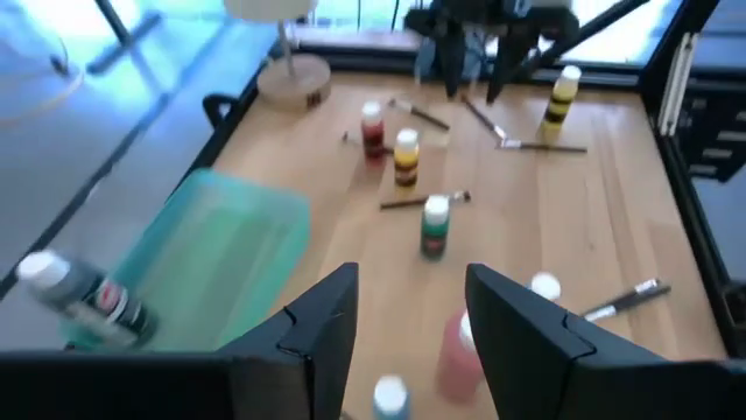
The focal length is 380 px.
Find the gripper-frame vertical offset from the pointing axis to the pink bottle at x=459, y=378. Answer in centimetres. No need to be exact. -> 19 cm down.
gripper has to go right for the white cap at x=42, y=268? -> No.
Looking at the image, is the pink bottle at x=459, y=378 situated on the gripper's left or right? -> Right.
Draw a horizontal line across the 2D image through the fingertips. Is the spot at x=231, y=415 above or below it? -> Below.
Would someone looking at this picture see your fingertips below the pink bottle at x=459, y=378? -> No.
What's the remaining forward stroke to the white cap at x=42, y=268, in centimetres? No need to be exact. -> Approximately 20 cm.
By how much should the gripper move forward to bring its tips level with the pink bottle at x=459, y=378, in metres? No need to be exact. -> Approximately 0.16 m.
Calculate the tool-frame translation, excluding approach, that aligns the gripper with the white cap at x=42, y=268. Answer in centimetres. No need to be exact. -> 31 cm left, 11 cm down.
